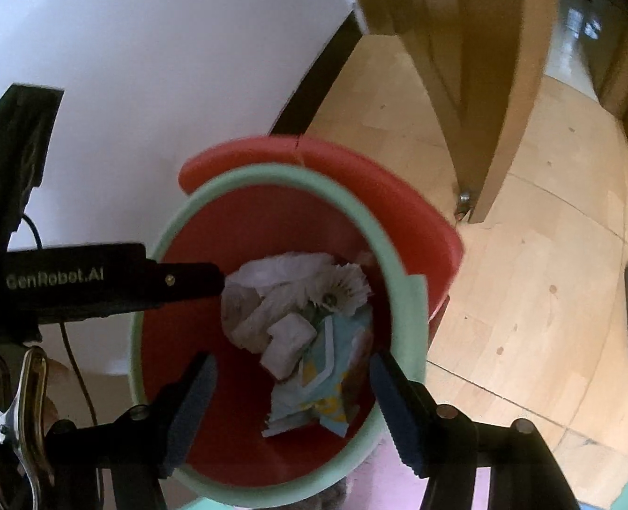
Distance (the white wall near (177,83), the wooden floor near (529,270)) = 83 cm
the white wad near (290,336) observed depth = 32 cm
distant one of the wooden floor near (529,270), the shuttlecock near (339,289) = the wooden floor
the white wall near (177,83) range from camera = 43 cm
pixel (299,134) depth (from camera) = 80 cm
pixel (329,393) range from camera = 23 cm
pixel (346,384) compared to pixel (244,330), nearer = pixel (346,384)
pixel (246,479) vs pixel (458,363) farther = pixel (458,363)
